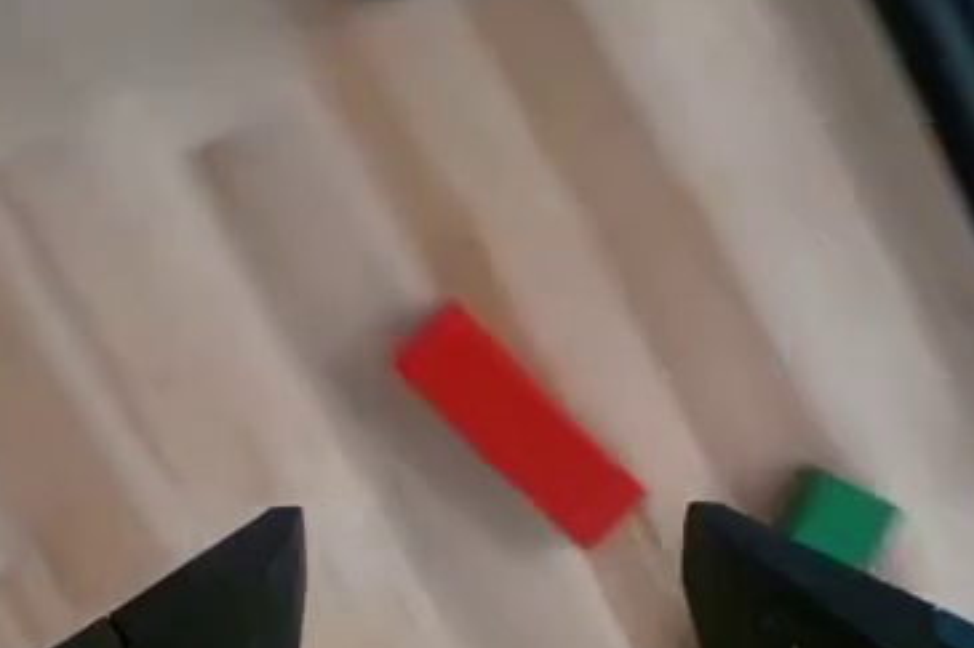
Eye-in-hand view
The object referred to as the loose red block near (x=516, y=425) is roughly 7.7 cm long.
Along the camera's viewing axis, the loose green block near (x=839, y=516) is 24.8 cm out.
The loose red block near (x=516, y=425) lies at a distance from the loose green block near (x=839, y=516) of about 10.0 cm.
